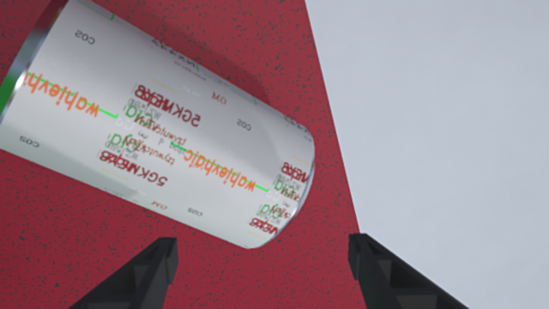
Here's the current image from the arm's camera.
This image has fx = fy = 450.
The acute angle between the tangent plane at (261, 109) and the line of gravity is 8 deg.
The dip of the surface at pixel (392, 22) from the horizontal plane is 0 deg.
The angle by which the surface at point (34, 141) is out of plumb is 69 deg.
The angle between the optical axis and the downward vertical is 32 deg.
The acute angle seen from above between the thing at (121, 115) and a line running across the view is 36 deg.
